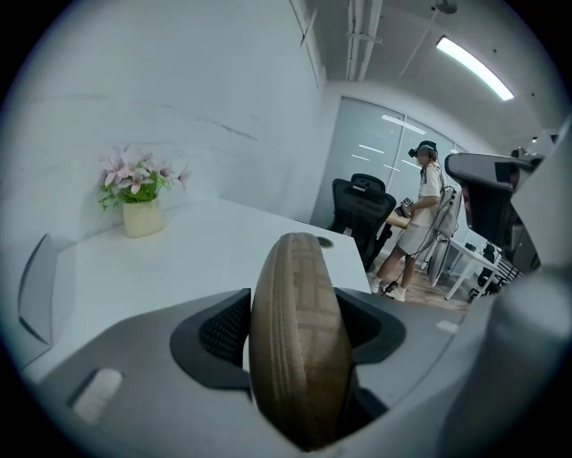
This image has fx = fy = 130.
[request] At what distance from the camera does the surface at (332, 264) appear? Roughly is fine. Reply in plain English.
[reply] Its depth is about 294 mm.
[request] If I'm looking through this camera, how far away is the surface at (207, 140)? Roughly is fine. Reply in plain English.
[reply] 404 mm or so.
[request] Am I right that the surface at (326, 165) is closer to the camera than the surface at (245, 208), or not? Answer yes or no.
[reply] No.
[request] Which one is farther, camera-wise: the surface at (328, 292) or the surface at (340, 228)? Reply in plain English.
[reply] The surface at (340, 228).
[request] Could you estimate how far the surface at (357, 312) is from the camera? Roughly is fine. Reply in plain English.
[reply] The camera is 65 mm from the surface at (357, 312).
